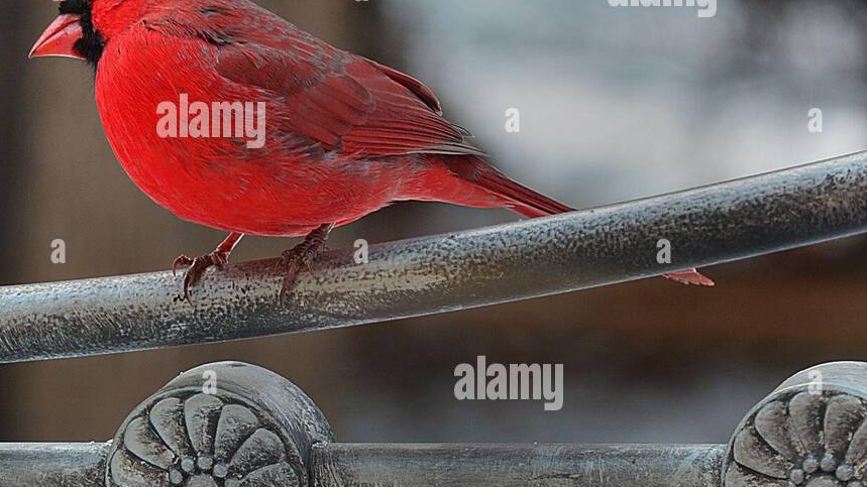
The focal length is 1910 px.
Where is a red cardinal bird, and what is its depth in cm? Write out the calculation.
Location: (254, 111)
Endpoints: (61, 11), (711, 283)
Span in pixels = sqrt((711 - 61)^2 + (283 - 11)^2) = 705 px
Actual span ≈ 19.5 cm
Distance = focal length * actual span / span in pixels = 1910 * 19.5 / 705 = 52.8 cm
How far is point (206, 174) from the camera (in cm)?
51.3
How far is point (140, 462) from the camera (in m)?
0.50
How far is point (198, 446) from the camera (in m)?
0.50
